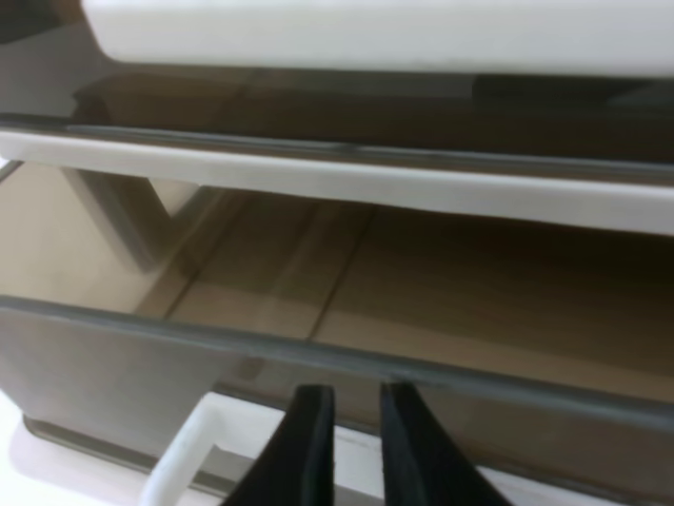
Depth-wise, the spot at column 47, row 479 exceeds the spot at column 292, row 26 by thirteen centimetres.
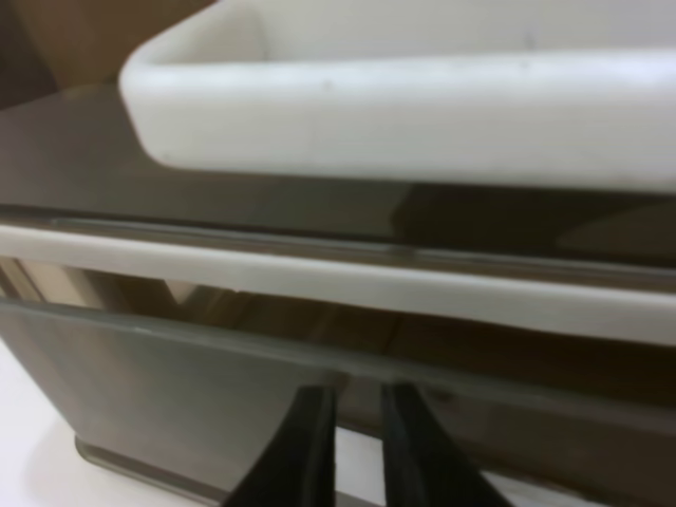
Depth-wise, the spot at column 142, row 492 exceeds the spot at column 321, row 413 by eleven centimetres.
